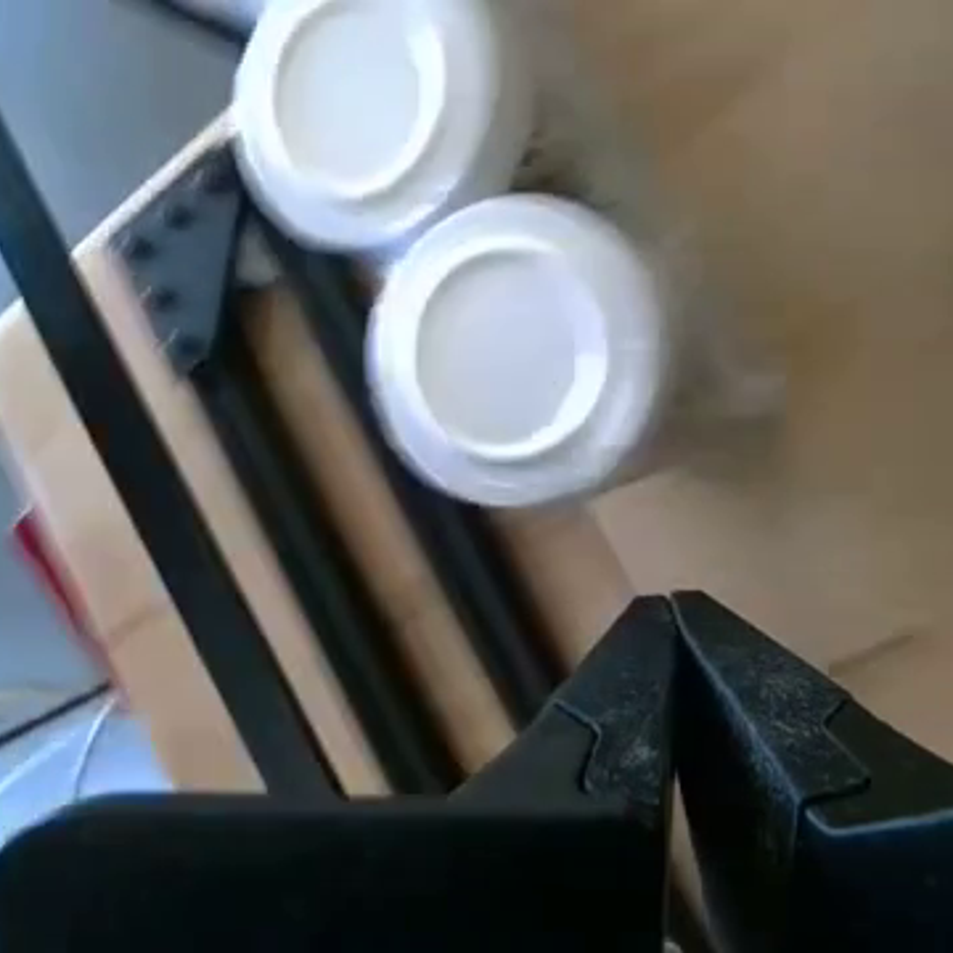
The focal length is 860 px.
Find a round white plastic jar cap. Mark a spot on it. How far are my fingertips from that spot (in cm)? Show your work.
Where the fingertips would meet: pixel (659, 633), depth ≈ 11.0 cm
Round white plastic jar cap: pixel (517, 329), depth ≈ 12.2 cm
Forward = object depth - fingertip depth = 12.2 - 11.0 = 1.2 cm
Right of the fingertips ≈ -1.9 cm
Down from the fingertips ≈ -4.1 cm
Total distance = √(forward² + right² + down²) = √(1.2² + (-1.9)² + (-4.1)²) = 4.7 cm
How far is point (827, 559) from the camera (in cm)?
21.5
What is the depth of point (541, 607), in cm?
28.4
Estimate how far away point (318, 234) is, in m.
0.131
